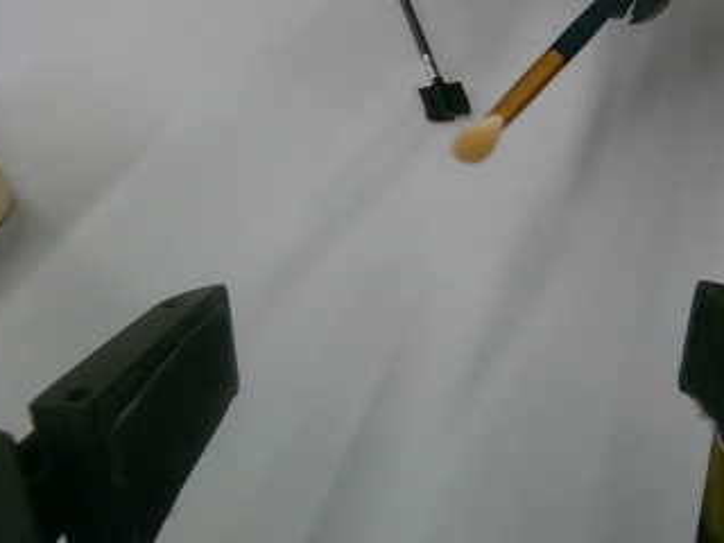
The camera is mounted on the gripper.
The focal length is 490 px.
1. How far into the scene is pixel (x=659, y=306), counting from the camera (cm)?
Maybe 21.0 centimeters.
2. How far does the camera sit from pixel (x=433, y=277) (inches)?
The depth is 8.5 inches.
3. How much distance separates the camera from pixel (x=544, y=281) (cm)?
It's about 21.5 centimeters away.
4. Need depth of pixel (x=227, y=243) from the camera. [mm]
Close to 222 millimeters.
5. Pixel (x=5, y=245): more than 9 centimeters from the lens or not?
Yes.
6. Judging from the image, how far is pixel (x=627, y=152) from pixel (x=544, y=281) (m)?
I'd say 0.102 meters.
